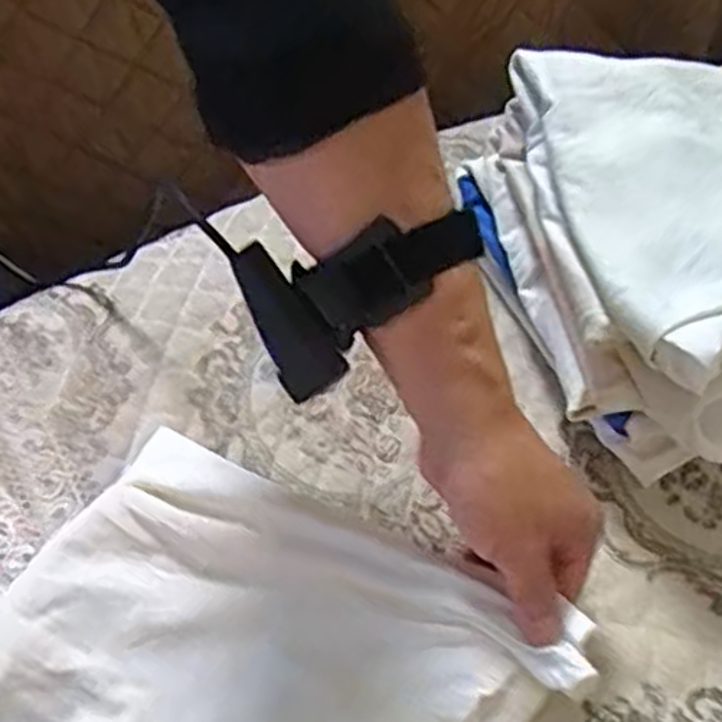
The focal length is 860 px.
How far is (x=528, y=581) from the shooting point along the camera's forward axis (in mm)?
371

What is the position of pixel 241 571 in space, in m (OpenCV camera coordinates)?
(-0.059, 0.105, 0.427)

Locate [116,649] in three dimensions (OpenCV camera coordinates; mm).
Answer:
(-118, 140, 417)

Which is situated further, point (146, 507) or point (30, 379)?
point (30, 379)

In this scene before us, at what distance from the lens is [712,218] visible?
0.464m

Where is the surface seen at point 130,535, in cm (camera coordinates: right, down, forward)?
(-11.5, 8.8, 43.8)

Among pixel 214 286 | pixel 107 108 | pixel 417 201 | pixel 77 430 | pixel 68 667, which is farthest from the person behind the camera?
pixel 107 108

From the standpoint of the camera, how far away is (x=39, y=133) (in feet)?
2.762

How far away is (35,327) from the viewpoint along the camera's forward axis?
581 millimetres

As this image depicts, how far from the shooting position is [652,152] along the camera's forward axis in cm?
49.1

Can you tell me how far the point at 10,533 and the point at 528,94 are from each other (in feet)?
1.275

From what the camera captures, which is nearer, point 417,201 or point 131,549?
point 417,201

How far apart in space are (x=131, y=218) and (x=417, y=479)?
56.7cm

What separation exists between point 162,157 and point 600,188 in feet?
1.827

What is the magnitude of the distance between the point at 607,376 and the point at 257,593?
21.6 cm

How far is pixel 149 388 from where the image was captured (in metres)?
0.539

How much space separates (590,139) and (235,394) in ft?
0.836

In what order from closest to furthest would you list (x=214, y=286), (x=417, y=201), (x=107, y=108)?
(x=417, y=201) < (x=214, y=286) < (x=107, y=108)

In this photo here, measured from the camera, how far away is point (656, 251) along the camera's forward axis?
0.452 metres

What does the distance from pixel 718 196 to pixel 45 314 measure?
42.2 centimetres

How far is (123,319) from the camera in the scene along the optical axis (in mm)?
577

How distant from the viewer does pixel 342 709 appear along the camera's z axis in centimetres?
39.0

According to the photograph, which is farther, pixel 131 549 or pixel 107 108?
pixel 107 108
